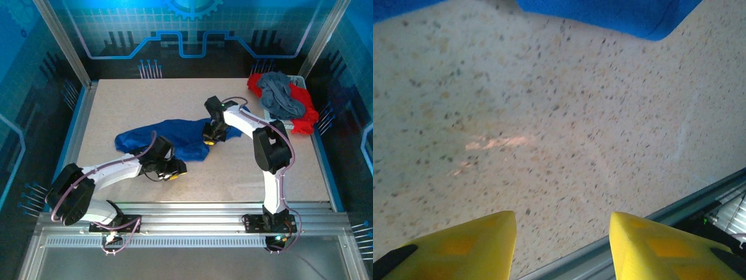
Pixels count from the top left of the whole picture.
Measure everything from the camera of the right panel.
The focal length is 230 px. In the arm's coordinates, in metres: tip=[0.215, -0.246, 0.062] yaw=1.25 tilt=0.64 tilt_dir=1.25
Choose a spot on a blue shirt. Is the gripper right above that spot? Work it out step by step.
Blue shirt: pixel (618, 14)
Where the gripper would land: (510, 167)
Offset right in the picture ~ 0.068 m
Offset up in the picture ~ 0.078 m
Picture right, in the arm's axes = (cos(yaw), sin(yaw)) = (cos(1.25), sin(1.25)) = (0.315, 0.949)
Picture up, in the arm's axes = (-sin(yaw), cos(yaw)) = (-0.949, 0.315)
Move = offset right * picture right + offset up * picture up = 0.068 * (0.315, 0.949) + 0.078 * (-0.949, 0.315) = (-0.053, 0.089) m
New position = tip + move = (0.215, -0.246) + (-0.053, 0.089) = (0.162, -0.157) m
Distance to move = sqrt((-0.053)**2 + 0.089**2) = 0.104 m
Lined up (within 0.02 m)? 0.104 >= 0.02, so no
